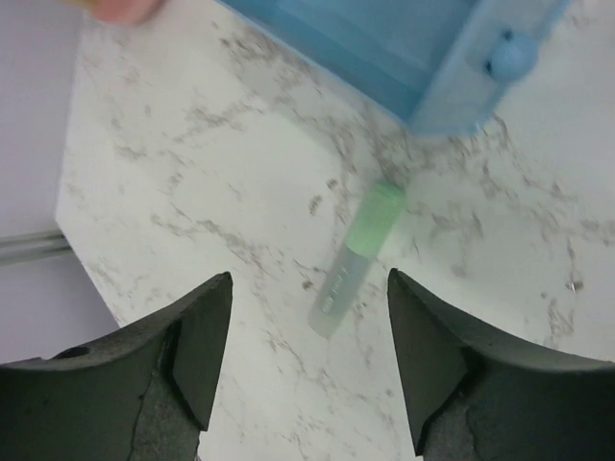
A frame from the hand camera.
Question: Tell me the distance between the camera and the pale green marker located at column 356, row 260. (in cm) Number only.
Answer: 23.7

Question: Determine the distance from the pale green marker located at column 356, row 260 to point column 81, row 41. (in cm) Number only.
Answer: 44.3

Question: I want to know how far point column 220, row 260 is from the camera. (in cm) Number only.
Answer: 34.5

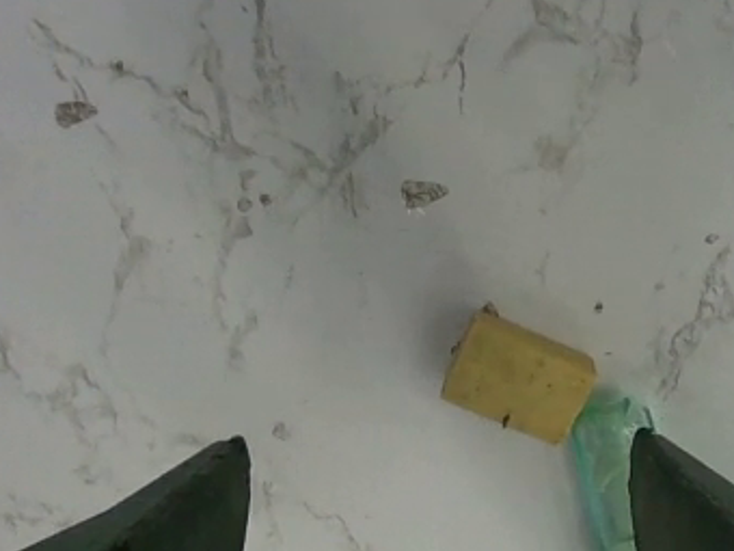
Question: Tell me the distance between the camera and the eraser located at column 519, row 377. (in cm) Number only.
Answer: 19.9

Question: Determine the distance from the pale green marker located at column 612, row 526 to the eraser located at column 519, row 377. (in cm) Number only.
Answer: 4.7

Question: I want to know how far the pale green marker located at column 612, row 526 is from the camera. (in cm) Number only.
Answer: 20.6

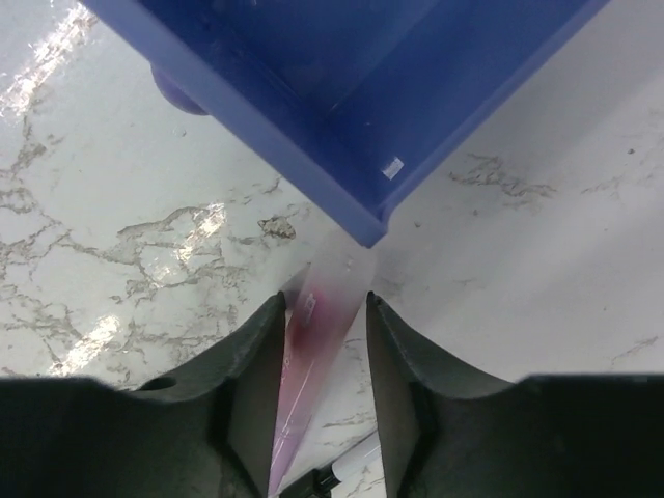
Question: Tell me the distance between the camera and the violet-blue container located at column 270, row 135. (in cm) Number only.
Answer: 5.2

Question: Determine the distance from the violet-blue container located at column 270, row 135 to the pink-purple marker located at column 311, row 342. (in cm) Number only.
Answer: 10.8

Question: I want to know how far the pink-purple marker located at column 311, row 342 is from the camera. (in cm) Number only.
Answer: 14.9

